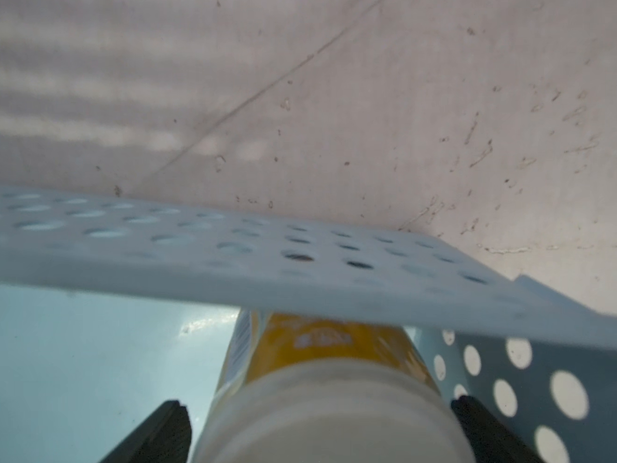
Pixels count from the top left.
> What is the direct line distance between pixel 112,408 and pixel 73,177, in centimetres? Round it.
10 cm.
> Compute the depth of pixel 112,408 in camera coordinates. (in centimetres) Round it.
15 cm.
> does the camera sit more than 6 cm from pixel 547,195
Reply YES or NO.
YES.
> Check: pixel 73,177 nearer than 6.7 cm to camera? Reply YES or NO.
NO.
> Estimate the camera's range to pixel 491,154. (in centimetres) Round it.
12 cm.
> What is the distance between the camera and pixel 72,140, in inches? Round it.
5 in.
